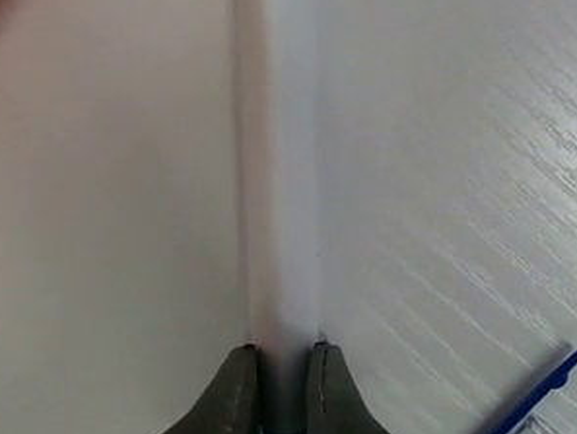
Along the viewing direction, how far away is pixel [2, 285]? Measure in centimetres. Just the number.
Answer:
15.8
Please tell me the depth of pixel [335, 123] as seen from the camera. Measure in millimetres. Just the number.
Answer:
147
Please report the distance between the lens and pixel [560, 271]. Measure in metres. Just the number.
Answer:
0.143
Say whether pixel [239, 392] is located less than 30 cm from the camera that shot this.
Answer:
yes
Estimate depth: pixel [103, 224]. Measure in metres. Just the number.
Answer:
0.154
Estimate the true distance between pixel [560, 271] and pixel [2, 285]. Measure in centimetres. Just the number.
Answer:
11.1
